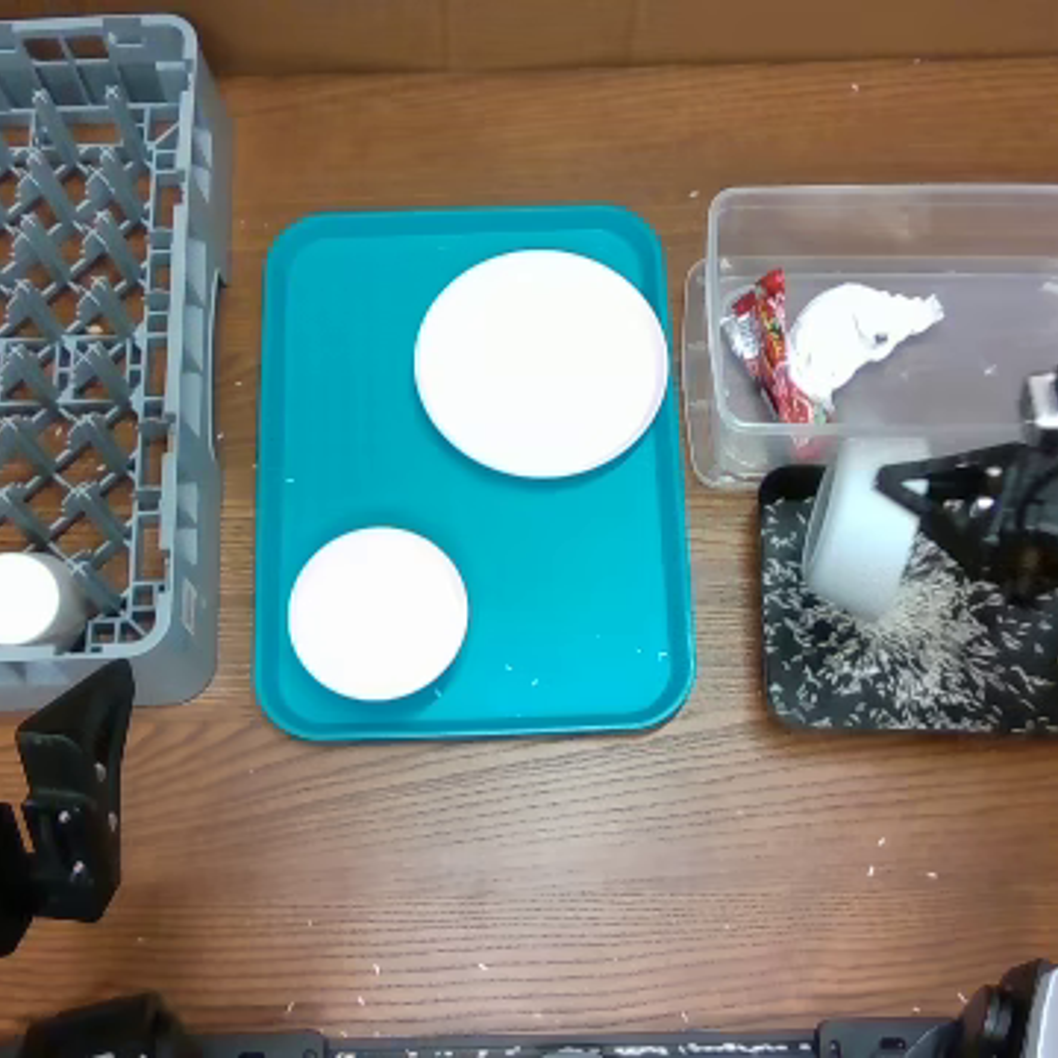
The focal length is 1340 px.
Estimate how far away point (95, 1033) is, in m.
0.685
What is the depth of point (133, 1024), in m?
0.686
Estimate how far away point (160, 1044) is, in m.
0.697
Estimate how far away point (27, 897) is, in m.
0.407
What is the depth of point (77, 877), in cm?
41.3
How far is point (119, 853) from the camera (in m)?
0.426
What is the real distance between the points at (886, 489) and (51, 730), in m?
0.529
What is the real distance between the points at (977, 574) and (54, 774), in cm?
54.8
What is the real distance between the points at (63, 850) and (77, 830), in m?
0.012
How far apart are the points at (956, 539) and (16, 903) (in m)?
0.539
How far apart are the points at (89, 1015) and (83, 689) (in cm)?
34.9
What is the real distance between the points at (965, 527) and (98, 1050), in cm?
53.2
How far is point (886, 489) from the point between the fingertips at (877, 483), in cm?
0.9
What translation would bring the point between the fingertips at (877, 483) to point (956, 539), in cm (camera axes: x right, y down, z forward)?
3.3, 3.2, -3.7
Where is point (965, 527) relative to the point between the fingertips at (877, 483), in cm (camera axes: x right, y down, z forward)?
3.7, 2.6, -4.1
